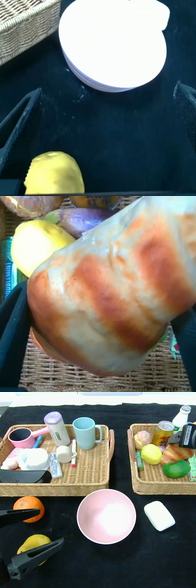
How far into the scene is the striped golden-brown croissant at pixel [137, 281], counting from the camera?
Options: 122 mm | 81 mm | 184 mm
81 mm
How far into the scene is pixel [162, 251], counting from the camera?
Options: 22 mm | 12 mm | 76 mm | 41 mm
76 mm
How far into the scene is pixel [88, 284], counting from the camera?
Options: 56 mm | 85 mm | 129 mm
85 mm
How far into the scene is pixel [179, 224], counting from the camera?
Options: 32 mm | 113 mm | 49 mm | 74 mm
74 mm
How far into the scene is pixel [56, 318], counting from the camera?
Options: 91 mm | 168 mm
91 mm
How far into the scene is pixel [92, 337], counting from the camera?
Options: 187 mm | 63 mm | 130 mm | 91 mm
91 mm
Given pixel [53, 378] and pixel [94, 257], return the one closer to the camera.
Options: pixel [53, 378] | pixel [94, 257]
pixel [94, 257]
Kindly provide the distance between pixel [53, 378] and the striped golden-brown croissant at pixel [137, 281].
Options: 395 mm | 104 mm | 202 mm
202 mm
